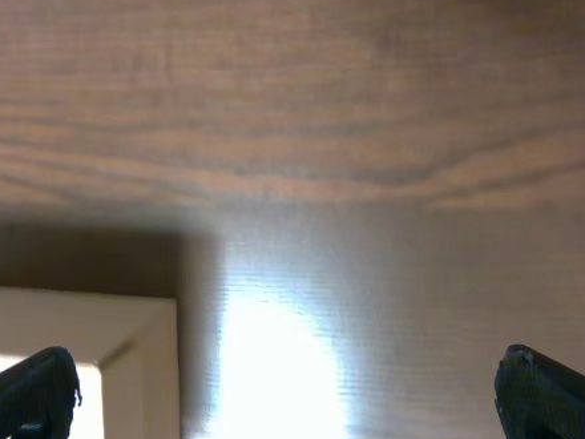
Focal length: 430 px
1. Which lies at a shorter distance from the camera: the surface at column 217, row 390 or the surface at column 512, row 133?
Looks like the surface at column 512, row 133.
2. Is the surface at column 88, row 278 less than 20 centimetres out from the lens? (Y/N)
N
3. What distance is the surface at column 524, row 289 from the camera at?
It's about 27.3 centimetres away.
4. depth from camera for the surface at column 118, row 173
The depth is 30.1 centimetres.
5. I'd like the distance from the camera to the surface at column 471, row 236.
Around 27.3 centimetres.
